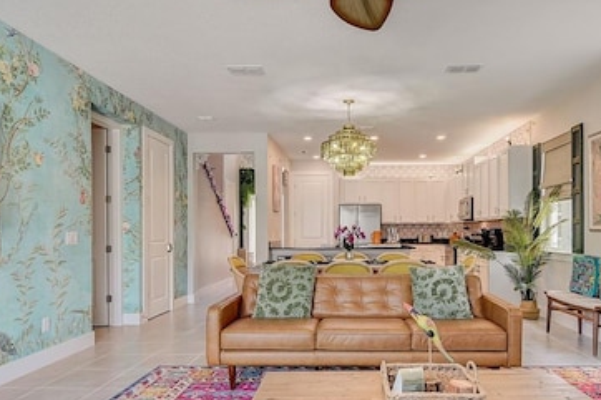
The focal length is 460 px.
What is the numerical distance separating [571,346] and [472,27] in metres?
3.14

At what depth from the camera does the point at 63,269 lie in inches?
176

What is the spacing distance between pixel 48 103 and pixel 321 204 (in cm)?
658

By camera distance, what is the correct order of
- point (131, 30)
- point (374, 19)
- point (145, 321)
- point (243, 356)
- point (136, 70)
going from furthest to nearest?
1. point (145, 321)
2. point (136, 70)
3. point (131, 30)
4. point (243, 356)
5. point (374, 19)

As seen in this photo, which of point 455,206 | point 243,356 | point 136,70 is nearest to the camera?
point 243,356

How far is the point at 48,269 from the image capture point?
14.0ft

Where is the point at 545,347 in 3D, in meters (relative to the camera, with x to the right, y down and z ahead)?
(2.39, 1.44, 4.12)

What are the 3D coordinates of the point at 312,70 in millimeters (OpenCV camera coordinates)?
(152, -1258, 4609)

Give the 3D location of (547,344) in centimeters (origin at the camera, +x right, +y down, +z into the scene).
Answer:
(247, 144, 423)

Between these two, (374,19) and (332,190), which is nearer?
(374,19)

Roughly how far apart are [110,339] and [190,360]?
1430 millimetres

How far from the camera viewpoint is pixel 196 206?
794cm

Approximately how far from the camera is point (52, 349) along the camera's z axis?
165 inches

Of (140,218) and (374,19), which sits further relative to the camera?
(140,218)

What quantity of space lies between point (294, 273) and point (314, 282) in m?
0.20

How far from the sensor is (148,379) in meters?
3.61

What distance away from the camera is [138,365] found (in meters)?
4.02

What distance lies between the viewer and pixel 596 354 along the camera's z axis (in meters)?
3.78

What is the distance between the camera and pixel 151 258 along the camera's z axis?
6.28 meters

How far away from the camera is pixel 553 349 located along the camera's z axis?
160 inches

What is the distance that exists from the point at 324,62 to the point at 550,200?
3.26m

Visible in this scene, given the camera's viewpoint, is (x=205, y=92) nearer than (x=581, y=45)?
No

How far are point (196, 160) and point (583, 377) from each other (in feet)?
20.9
